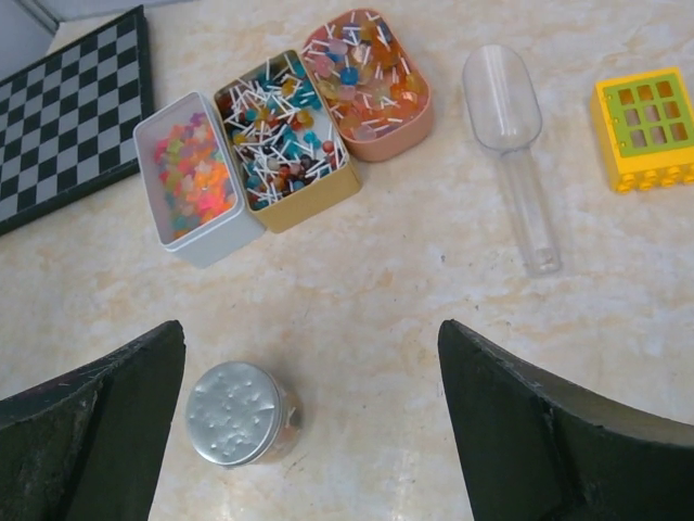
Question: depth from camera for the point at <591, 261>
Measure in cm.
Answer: 40.7 cm

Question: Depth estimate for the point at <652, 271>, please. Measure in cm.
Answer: 39.1 cm

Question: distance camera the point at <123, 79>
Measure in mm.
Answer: 664 mm

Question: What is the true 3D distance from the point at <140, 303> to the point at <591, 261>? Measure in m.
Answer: 0.467 m

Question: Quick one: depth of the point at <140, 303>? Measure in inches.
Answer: 20.9 in

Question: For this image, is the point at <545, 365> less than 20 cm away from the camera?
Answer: Nope

